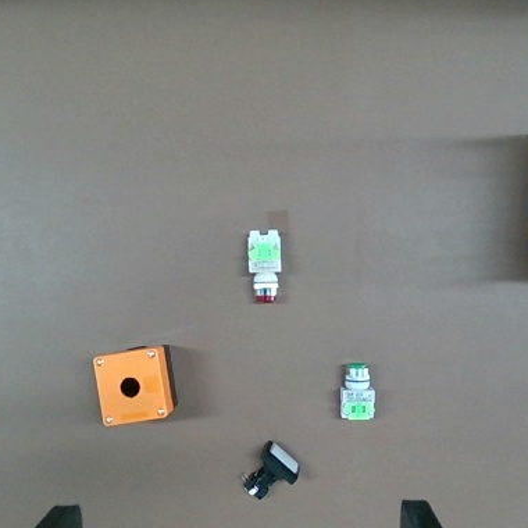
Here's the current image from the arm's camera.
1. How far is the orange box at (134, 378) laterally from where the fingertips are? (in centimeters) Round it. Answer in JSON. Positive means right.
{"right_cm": -15}
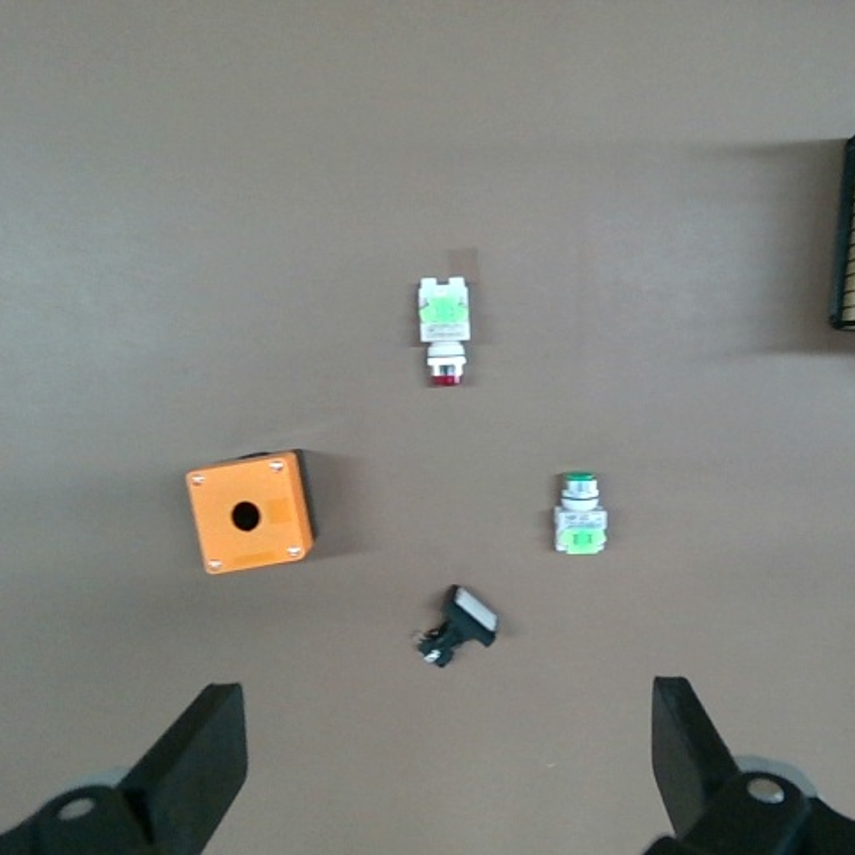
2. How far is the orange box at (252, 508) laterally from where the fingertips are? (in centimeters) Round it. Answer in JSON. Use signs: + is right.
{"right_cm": -17}
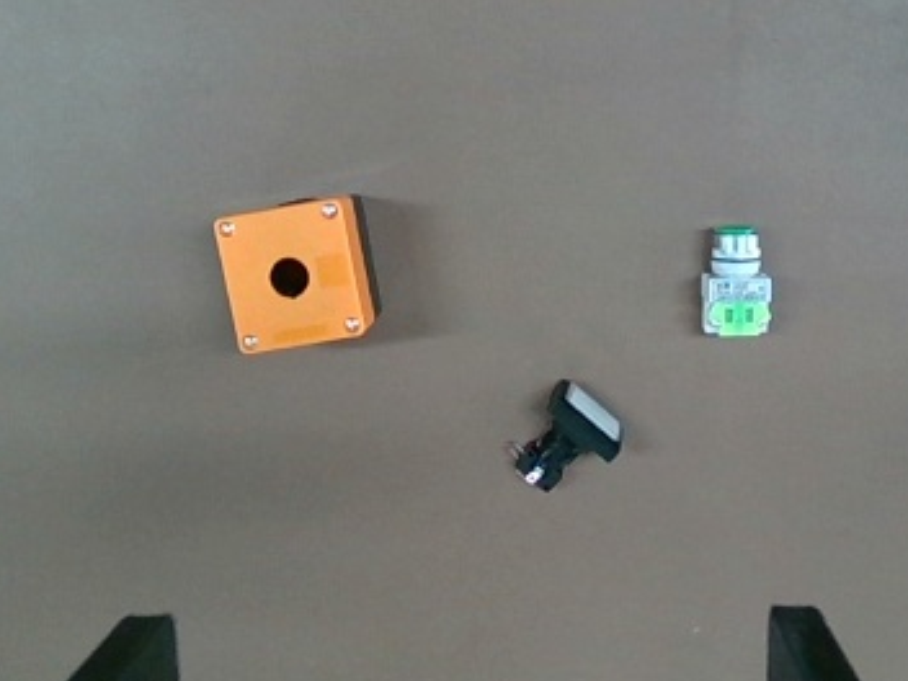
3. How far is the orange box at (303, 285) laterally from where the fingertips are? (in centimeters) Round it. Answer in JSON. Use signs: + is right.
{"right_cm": -12}
